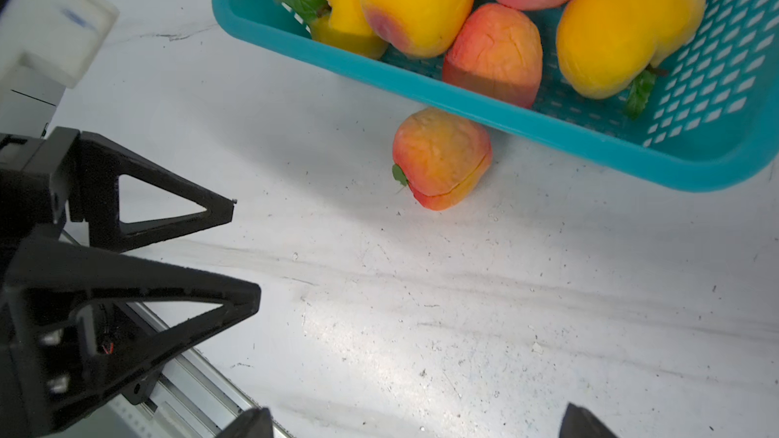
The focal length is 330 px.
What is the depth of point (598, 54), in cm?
21.3
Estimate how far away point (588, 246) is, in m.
0.259
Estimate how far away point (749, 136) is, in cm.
15.2
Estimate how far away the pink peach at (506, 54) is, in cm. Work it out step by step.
True span ≈ 6.2 cm
Edges: (457, 38), (542, 66)
Span in the image = √((542 - 457)² + (66 - 38)²) = 89 px
Depth = focal length · true span / span in the image = 330 · 6.2 / 89 = 23.0 cm
